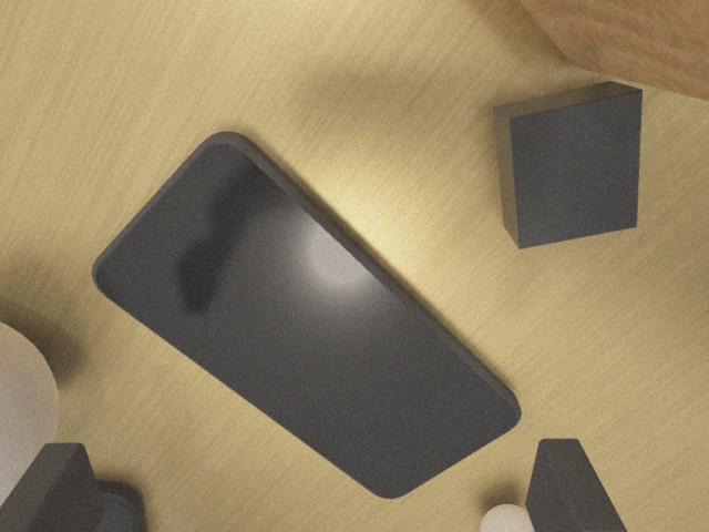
Depth to the block at pixel (569, 163), please. Reply in plain English.
Answer:
About 124 mm from the camera.
camera to the surface at (419, 12) distance pls
Reply in plain English.
Answer:
It's roughly 125 mm from the lens.
At what distance from the camera does the phone at pixel (301, 320) appear? Reply in plain English.
Answer:
Around 158 mm.
Q: distance between the block at pixel (569, 163) and the phone at pixel (301, 320)? Reply in plain English.
Answer:
Around 89 mm.
